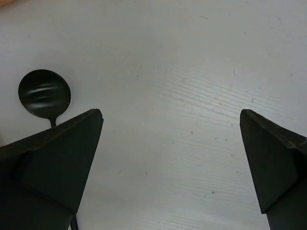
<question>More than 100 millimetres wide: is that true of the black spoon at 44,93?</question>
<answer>No</answer>
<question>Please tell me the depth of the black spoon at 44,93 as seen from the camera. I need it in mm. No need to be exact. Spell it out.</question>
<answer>Two hundred thirty-six millimetres</answer>
